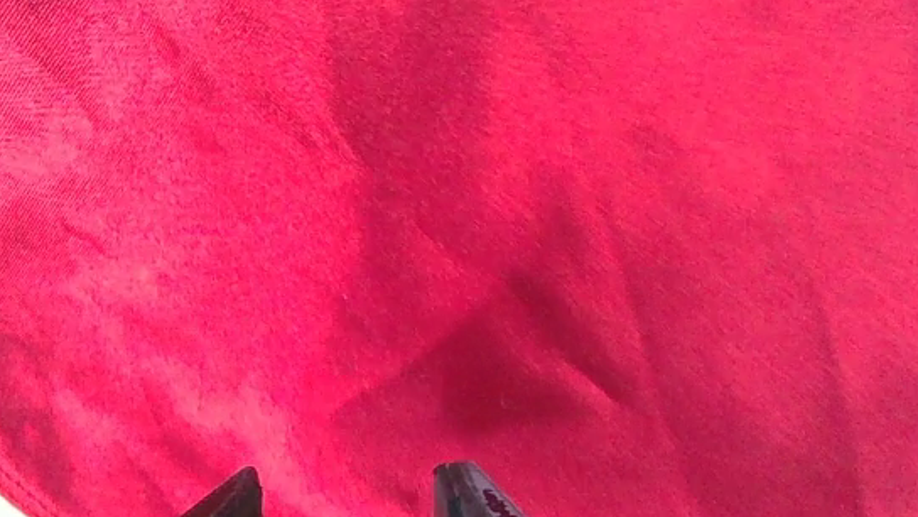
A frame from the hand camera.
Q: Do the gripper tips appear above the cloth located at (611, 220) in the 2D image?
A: No.
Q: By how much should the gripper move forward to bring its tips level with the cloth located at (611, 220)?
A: 29 mm ahead.
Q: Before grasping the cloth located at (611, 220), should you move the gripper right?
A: yes
